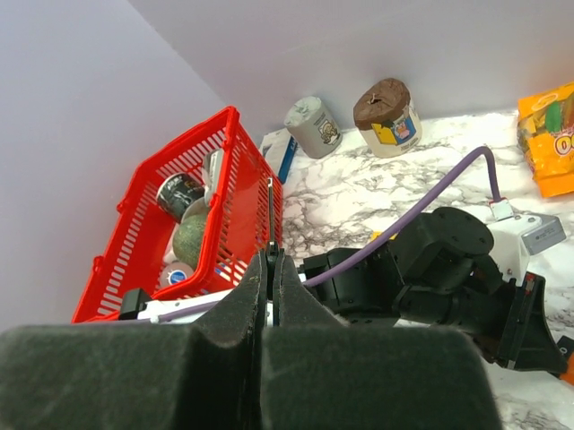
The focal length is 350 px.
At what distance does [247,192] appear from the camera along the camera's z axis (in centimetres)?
69.8

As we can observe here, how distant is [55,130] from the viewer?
733mm

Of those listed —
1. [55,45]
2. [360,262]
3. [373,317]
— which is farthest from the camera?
[55,45]

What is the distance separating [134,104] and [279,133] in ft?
1.27

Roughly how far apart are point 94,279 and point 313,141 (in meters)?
0.56

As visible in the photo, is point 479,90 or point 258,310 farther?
point 479,90

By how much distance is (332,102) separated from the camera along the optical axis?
846 mm

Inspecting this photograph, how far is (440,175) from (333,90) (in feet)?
1.06

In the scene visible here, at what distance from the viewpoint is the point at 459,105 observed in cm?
69.2

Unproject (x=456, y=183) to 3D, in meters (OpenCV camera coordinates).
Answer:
(0.295, -0.059, 0.616)

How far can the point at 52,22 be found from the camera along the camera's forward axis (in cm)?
71.8

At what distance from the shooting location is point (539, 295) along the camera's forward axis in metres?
0.35

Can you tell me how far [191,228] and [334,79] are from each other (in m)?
0.45

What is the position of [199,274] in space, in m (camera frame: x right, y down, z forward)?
(-0.122, 0.078, 0.477)

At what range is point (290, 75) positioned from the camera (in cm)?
83.1

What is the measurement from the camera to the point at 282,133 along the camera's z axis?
100.4 cm

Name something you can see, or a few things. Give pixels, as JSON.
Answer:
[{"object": "thin metal key", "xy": [271, 216]}]

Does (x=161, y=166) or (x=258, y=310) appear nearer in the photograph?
(x=258, y=310)
